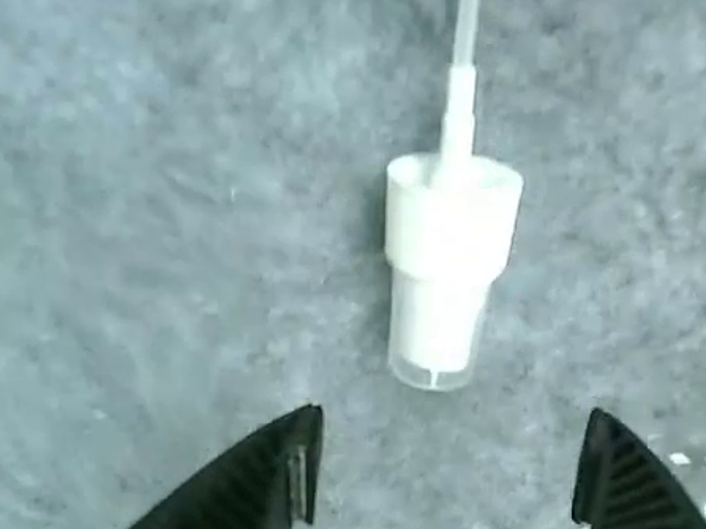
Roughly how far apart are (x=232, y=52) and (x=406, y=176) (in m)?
0.037

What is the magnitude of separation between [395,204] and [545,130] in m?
0.031

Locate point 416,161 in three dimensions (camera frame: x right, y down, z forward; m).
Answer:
(0.011, -0.018, 0.128)

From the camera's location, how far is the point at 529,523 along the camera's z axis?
0.168 meters

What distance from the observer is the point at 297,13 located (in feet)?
0.405

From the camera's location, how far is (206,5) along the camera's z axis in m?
0.124

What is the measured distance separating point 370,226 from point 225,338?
0.041 m

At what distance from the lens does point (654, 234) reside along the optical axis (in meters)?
0.134

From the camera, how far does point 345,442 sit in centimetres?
16.3

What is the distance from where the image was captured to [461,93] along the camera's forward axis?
0.121 meters

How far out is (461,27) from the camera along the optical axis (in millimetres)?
122

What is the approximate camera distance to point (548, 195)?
0.436 ft

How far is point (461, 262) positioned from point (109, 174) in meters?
0.069

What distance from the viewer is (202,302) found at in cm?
15.0

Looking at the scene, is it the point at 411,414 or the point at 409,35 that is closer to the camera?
the point at 409,35

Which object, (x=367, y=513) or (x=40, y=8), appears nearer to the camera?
(x=40, y=8)

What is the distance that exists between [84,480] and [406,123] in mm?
117

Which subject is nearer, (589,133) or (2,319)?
(589,133)

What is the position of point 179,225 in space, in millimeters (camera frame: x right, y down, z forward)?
(-34, -8, 143)

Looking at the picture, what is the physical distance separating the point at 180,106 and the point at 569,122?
7.0 centimetres

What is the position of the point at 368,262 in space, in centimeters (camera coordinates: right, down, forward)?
(0.3, 0.0, 14.2)
